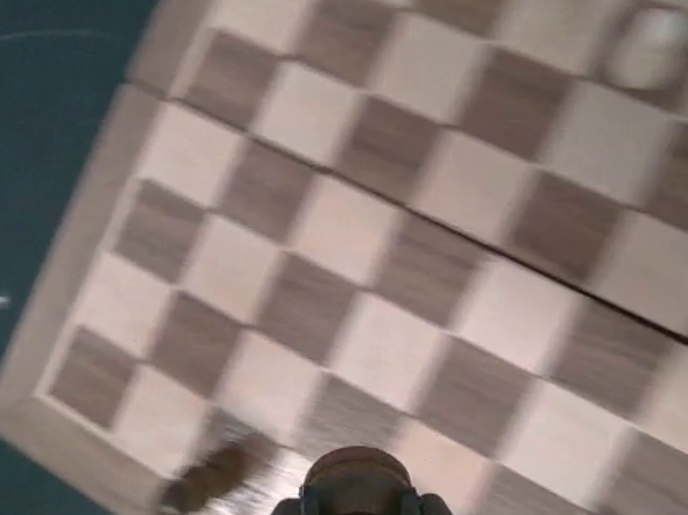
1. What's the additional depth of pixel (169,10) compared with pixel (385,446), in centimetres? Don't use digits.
Three centimetres
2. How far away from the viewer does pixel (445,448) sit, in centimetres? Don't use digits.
Twenty centimetres
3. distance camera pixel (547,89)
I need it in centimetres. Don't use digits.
Twenty centimetres
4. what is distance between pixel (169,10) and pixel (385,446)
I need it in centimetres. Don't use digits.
Seventeen centimetres
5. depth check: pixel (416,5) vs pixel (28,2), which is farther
Pixel (28,2)
